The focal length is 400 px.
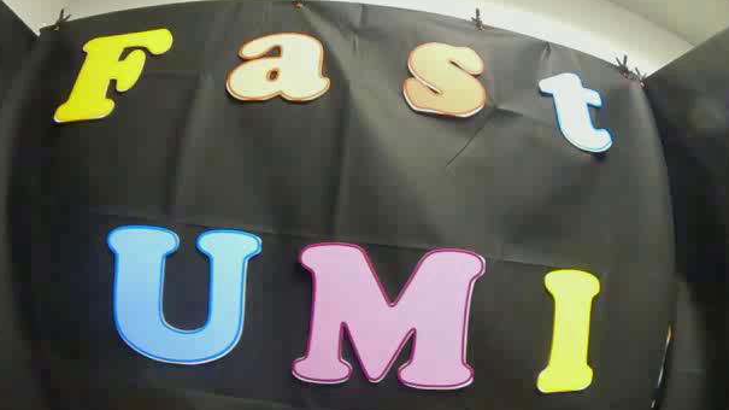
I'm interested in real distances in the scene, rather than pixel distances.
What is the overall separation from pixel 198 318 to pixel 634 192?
3.735 feet

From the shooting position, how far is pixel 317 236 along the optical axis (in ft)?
2.423

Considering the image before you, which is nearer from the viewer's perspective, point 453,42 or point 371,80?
point 371,80

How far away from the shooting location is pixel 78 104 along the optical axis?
792mm

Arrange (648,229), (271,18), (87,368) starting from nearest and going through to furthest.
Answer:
(87,368)
(648,229)
(271,18)

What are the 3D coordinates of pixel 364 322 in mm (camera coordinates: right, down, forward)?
(3, 244, 679)

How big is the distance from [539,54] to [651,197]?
59.1cm

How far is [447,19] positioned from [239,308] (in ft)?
3.592

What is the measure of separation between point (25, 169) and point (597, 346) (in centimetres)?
146.9

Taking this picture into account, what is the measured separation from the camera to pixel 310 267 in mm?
710

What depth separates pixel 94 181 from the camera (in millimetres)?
719

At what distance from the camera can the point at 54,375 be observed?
579mm

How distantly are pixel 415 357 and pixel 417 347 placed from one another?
0.070 ft

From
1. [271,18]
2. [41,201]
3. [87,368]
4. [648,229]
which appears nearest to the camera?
[87,368]

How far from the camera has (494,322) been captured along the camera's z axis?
2.306ft

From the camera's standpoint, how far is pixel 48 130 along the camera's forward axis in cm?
75.0

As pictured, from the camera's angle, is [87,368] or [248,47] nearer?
[87,368]

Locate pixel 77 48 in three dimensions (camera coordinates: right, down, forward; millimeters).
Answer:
(-857, -611, 874)

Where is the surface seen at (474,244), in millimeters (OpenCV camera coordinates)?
(224, 85, 759)

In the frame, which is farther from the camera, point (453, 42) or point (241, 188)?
point (453, 42)

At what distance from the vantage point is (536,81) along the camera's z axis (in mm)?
1009

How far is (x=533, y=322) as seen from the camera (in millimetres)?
713

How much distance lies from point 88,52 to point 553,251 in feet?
4.601
